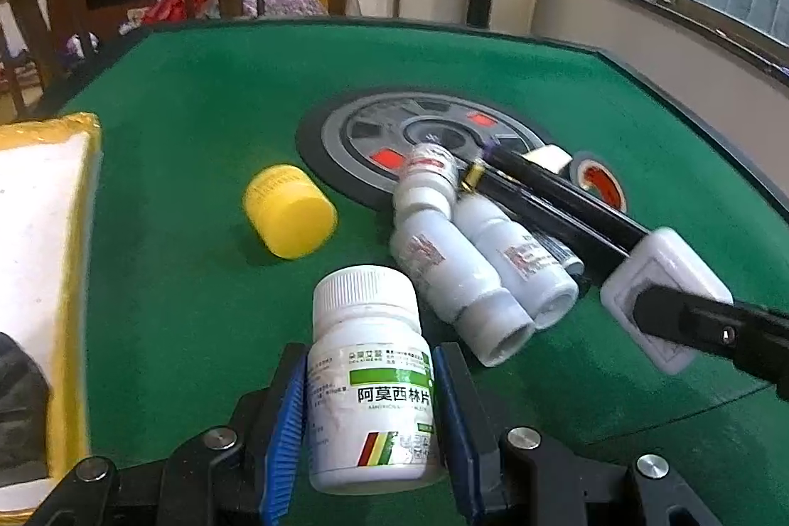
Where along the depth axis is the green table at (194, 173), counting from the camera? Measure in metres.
~0.291 m
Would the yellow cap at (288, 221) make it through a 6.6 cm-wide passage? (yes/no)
yes
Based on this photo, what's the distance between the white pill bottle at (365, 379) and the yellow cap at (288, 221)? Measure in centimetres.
~13.3 cm
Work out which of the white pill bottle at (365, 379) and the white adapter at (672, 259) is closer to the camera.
the white pill bottle
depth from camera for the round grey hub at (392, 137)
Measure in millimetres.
~342 mm
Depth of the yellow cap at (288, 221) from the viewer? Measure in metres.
~0.217 m
